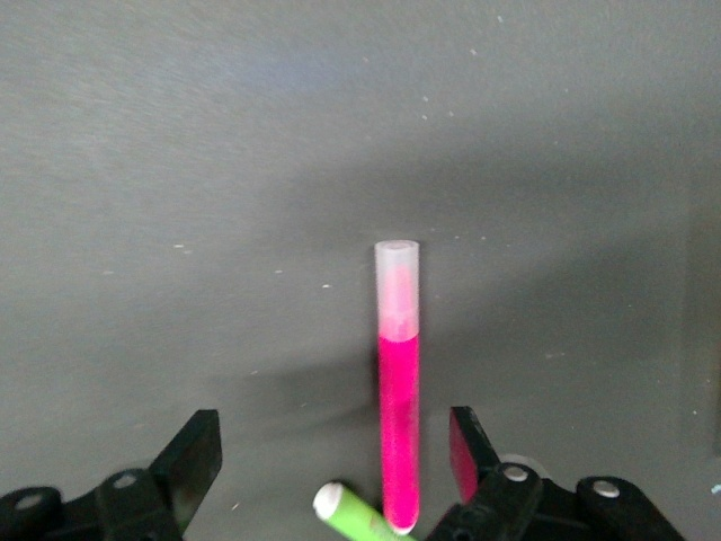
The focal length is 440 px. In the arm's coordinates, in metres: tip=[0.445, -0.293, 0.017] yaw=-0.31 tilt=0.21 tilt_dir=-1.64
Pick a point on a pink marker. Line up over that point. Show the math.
Pink marker: pixel (397, 256)
Going straight down, the gripper lands at: (336, 402)
Offset right in the picture ≈ 0.026 m
Offset up in the picture ≈ 0.066 m
Picture right, in the arm's axes = (cos(yaw), sin(yaw)) = (cos(-0.31), sin(-0.31)) = (0.952, -0.305)
Picture up, in the arm's axes = (-sin(yaw), cos(yaw)) = (0.305, 0.952)
Move = offset right × picture right + offset up × picture up = 0.026 × (0.952, -0.305) + 0.066 × (0.305, 0.952) = (0.045, 0.055) m
Target = tip + move = (0.445, -0.293) + (0.045, 0.055) = (0.490, -0.238) m
Distance to move = √(0.045² + 0.055²) = 0.071 m
Lined up already (within 0.02 m)? 0.071 ≥ 0.02, so no
